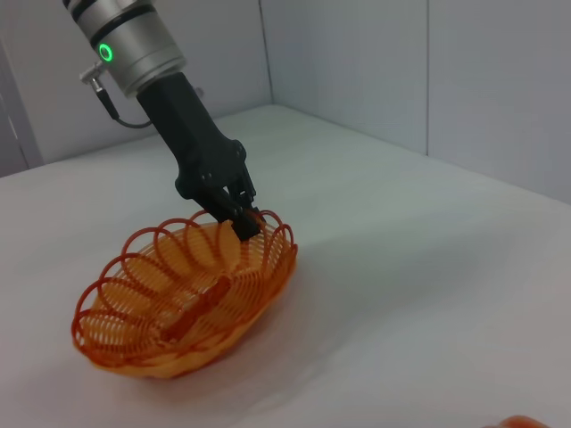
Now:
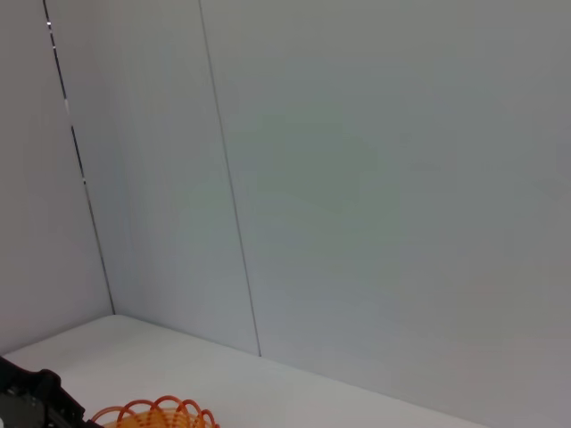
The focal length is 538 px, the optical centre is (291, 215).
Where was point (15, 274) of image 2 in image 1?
[184, 49]
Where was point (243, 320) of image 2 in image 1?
[411, 114]
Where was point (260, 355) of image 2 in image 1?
[426, 154]
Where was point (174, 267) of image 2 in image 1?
[340, 53]
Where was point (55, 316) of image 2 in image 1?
[219, 97]
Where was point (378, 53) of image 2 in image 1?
out of view
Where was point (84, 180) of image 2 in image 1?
out of view
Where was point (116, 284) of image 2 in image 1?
[276, 72]
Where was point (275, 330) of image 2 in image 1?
[448, 126]
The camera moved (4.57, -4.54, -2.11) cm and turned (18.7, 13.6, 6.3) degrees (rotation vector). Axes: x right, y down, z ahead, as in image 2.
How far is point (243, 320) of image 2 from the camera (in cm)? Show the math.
Match in image 1: (411, 114)
Lens distortion: small
With the camera's turn undone = (411, 114) rotated by (-18.7, -13.6, -6.3) degrees = (278, 287)
Parallax in x = 278 − 243 = 35 px
Pixels from centre = 278 − 291 = -13 px
Depth = (focal length × move right − pixels from centre × move ahead) ÷ parallax = (538 × 4.57 − (-13) × (-2.11)) ÷ 35 = (2458.66 − 27.43) ÷ 35 = 2431.23 ÷ 35 = 69.5 cm
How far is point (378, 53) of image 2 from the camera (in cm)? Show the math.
Match in image 1: out of view, so can't triangulate
Depth ≈ 47.2 cm
